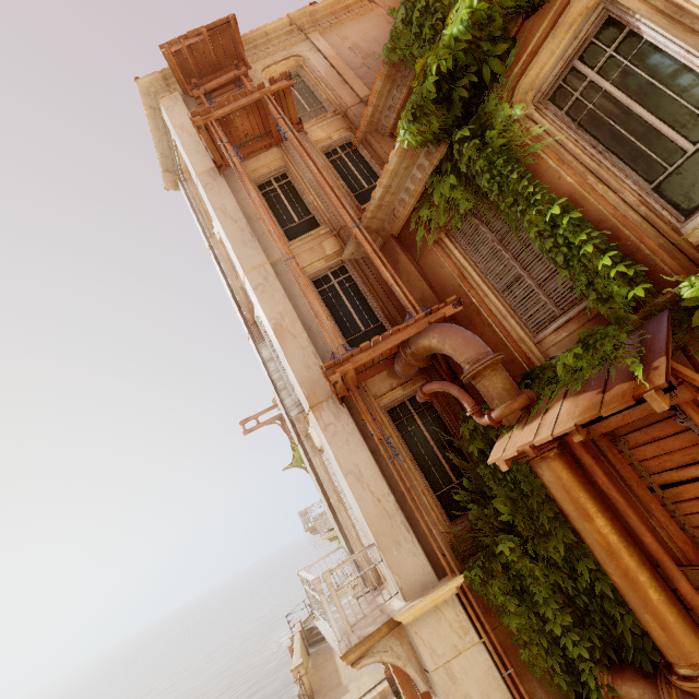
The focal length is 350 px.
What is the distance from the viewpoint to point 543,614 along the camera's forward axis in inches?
214

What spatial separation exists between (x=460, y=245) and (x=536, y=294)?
1687mm

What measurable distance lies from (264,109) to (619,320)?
31.1ft

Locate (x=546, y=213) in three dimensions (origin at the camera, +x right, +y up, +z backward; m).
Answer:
(2.71, 1.87, -4.80)

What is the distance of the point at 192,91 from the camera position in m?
11.1

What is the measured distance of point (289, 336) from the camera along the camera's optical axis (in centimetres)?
798

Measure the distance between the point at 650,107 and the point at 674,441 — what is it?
413cm

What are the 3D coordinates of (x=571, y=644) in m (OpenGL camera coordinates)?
(3.21, -4.27, -5.05)

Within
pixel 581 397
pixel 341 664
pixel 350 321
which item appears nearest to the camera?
pixel 581 397

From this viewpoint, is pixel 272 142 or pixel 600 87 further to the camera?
pixel 272 142

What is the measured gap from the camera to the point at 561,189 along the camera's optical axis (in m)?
4.74

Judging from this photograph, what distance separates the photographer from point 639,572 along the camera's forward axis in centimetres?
425

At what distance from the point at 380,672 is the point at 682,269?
15.2 m

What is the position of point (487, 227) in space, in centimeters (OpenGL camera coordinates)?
(238, 209, -601)

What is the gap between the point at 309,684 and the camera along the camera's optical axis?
44.1ft

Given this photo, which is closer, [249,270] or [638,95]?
[638,95]

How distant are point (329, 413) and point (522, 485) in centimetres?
372

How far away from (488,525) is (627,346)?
3.80 m

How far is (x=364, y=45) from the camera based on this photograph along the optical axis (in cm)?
1160

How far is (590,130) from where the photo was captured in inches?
185

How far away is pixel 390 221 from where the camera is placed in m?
7.29

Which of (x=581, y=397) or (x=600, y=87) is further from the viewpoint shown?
(x=600, y=87)

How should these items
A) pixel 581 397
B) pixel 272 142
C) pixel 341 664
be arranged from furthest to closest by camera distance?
pixel 341 664 > pixel 272 142 > pixel 581 397
